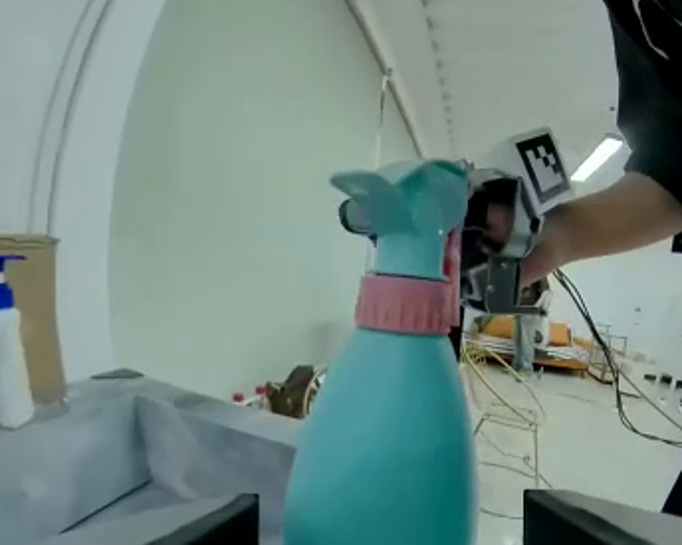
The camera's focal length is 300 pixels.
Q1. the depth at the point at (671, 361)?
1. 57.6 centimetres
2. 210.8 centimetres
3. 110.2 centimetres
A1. 2

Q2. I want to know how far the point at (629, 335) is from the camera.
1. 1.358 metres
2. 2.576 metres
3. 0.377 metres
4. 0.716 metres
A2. 2

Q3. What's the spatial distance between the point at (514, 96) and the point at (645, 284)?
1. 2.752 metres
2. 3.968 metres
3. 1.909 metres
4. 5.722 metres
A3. 1

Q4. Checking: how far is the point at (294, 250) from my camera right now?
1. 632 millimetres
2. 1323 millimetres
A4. 2

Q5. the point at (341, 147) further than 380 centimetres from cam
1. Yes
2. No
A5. 2

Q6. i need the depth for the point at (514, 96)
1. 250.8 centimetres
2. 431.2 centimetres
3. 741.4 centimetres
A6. 1

